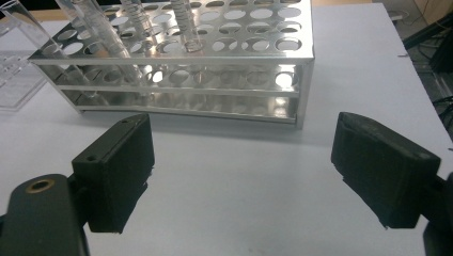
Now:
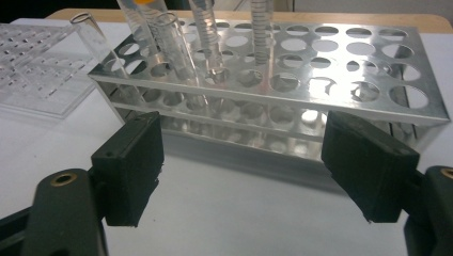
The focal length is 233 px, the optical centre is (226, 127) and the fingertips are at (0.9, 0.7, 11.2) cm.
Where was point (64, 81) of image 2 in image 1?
[13, 75]
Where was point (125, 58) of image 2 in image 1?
[63, 42]
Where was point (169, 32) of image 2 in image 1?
[96, 14]
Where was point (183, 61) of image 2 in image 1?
[114, 39]
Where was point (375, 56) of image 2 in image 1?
[272, 18]
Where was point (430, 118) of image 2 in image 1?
[301, 58]
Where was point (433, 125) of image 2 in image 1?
[305, 64]
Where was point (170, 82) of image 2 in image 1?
[106, 57]
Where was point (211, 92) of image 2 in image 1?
[145, 60]
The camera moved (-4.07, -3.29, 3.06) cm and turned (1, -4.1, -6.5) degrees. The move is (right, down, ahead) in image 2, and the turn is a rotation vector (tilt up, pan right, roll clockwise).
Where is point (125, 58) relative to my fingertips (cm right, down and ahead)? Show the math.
Same point in image 1: (63, 42)
Lens distortion: small
Corrected for the turn = (63, 42) rotated by (-1, 4.1, 6.5) degrees = (97, 34)
Shift in x = 97 − 125 = -28 px
Pixels from centre = 97 − 226 = -129 px
Depth = (focal length × move right − pixels from centre × move ahead) ÷ shift = (233 × (-4.07) − (-129) × 3.06) ÷ (-28) = (-948.31 − (-394.74)) ÷ (-28) = -553.57 ÷ (-28) = 19.8 cm
Right of the camera = (x − centre x) × depth ÷ focal length = (125 − 226) × 19.8 ÷ 233 = -8.6 cm
Down from the camera = (y − centre y) × depth ÷ focal length = (58 − 127) × 19.8 ÷ 233 = -5.9 cm
From the fingertips = (right, down, depth) − fingertips = (-8.6, -5.9, 19.8) − (0.9, 0.7, 11.2) = (-9.5, -6.6, 8.6) cm
Would closing now pinch that exact spot? no
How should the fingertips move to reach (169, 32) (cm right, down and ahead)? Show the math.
Same point in image 1: (96, 14)
Lens distortion: small
Corrected for the turn = (96, 14) rotated by (-1, 4.1, 6.5) degrees = (131, 10)
Shift in x = 131 − 169 = -38 px
Pixels from centre = 131 − 226 = -95 px
Depth = (focal length × move right − pixels from centre × move ahead) ÷ shift = (233 × (-4.07) − (-95) × 3.06) ÷ (-38) = (-948.31 − (-290.7)) ÷ (-38) = -657.61 ÷ (-38) = 17.3 cm
Right of the camera = (x − centre x) × depth ÷ focal length = (169 − 226) × 17.3 ÷ 233 = -4.2 cm
Down from the camera = (y − centre y) × depth ÷ focal length = (32 − 127) × 17.3 ÷ 233 = -7.1 cm
From the fingertips = (right, down, depth) − fingertips = (-4.2, -7.1, 17.3) − (0.9, 0.7, 11.2) = (-5.1, -7.8, 6.1) cm
Would closing now pinch that exact spot? no
